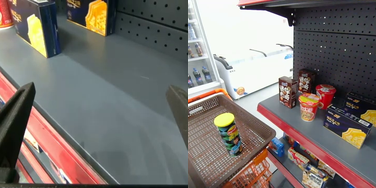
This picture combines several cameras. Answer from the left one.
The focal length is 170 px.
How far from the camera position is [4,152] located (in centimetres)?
7.5

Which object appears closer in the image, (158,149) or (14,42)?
(158,149)

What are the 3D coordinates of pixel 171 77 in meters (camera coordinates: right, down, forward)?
(0.149, -0.033, 0.331)

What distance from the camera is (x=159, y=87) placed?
0.309 metres

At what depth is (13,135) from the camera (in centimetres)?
8.5

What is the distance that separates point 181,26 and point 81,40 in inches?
8.75

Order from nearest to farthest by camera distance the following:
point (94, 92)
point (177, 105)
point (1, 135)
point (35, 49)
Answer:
point (1, 135)
point (177, 105)
point (94, 92)
point (35, 49)

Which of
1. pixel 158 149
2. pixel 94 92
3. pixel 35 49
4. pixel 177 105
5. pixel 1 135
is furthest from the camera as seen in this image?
pixel 35 49

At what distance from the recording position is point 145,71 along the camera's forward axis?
1.123 feet

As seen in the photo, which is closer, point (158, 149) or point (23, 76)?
point (158, 149)

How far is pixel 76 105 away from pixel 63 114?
0.026 metres

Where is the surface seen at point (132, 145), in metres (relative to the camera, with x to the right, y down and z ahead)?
(0.051, 0.068, 0.228)

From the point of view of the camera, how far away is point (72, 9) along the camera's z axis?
18.69 inches

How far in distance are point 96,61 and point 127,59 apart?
69 mm

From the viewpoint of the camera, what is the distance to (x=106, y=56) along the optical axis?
375 millimetres

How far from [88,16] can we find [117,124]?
32.4cm

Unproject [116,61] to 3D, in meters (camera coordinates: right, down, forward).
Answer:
(0.047, -0.068, 0.362)

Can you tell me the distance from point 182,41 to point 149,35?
0.074m

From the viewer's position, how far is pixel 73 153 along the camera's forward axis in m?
0.214

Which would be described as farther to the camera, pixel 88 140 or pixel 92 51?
pixel 92 51

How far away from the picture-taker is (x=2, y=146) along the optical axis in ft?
0.245

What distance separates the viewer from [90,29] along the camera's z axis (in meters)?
0.469

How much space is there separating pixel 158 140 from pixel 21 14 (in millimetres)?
355
